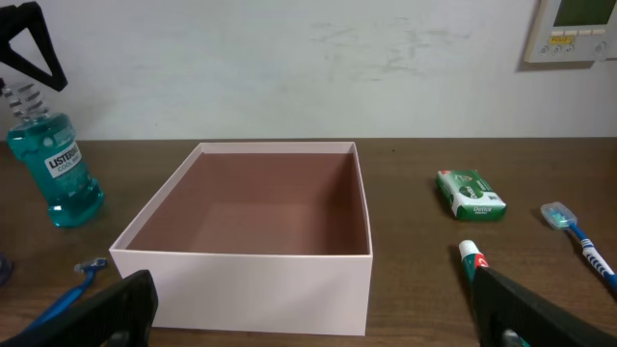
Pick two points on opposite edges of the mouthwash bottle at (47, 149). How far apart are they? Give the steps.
Actual span ≈ 17.8 cm
Edge pixels: (17, 84), (81, 224)
Apparent span = √((81 − 17)² + (224 − 84)²) = 154 px
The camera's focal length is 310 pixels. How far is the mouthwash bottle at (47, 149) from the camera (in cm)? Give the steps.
Distance from the camera = focal length × actual span / apparent span = 310 × 17.8 / 154 = 35.8 cm
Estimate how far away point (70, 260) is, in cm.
35.1
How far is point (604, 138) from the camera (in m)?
0.594
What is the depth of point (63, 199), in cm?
39.1
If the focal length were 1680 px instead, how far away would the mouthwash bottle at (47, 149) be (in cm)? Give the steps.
Distance from the camera = focal length × actual span / apparent span = 1680 × 17.8 / 154 = 194.2 cm
